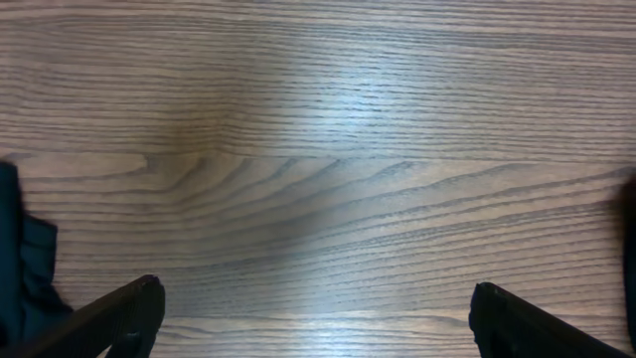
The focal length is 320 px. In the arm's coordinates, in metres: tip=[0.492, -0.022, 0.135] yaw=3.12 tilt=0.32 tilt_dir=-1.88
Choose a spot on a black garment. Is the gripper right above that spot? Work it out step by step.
Black garment: at (34, 308)
Where the gripper would land: (300, 197)
Gap right in the image ~ -0.181 m
Gap up in the image ~ -0.074 m
Image right, in the arm's axes = (cos(yaw), sin(yaw)) = (cos(3.12), sin(3.12)) = (-1.000, 0.022)
Image up, in the arm's axes = (-sin(yaw), cos(yaw)) = (-0.022, -1.000)
Move = gap right * image right + gap up * image up = -0.181 * (-1.000, 0.022) + (-0.074) * (-0.022, -1.000) = (0.183, 0.070) m
Target = tip + move = (0.492, -0.022) + (0.183, 0.070) = (0.675, 0.048) m
Distance to move = sqrt(0.183**2 + 0.070**2) = 0.196 m
Lined up (within 0.02 m)? 0.196 >= 0.02, so no
